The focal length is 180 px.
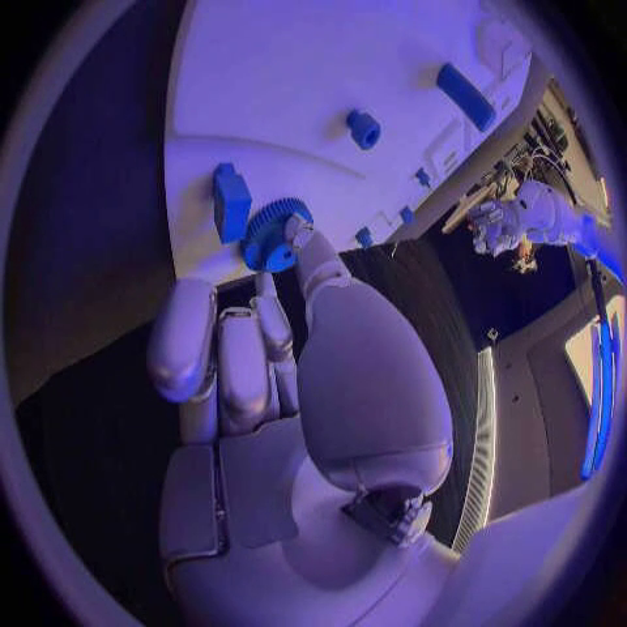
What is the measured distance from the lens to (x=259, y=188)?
0.088 m

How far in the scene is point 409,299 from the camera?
3.506 feet

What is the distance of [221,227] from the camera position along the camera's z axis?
0.070 meters

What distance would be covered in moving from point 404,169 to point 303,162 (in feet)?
0.439

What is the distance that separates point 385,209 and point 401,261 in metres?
1.166

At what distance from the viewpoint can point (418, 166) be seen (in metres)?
0.157

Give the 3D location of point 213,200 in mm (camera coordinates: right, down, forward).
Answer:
(-51, -48, 78)

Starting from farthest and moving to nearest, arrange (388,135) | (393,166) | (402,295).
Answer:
(402,295), (393,166), (388,135)

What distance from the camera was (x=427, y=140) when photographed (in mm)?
117

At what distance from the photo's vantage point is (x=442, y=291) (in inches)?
61.83

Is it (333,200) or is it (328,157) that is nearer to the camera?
(328,157)

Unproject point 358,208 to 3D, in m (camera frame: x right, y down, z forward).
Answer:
(0.054, -0.092, 0.175)

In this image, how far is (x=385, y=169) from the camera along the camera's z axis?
0.132m

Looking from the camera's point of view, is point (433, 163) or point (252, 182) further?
point (433, 163)

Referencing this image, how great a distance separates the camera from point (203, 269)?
0.118 m

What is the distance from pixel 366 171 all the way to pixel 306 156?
0.219 feet

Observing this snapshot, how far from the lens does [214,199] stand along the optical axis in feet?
0.231

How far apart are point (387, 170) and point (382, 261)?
3.232 feet

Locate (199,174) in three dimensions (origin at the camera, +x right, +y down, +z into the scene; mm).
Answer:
(-51, -51, 62)

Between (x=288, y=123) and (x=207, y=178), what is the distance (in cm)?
4.3

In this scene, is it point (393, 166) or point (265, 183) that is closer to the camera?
point (265, 183)

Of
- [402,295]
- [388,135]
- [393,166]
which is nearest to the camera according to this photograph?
[388,135]

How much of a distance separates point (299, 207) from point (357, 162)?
50 millimetres
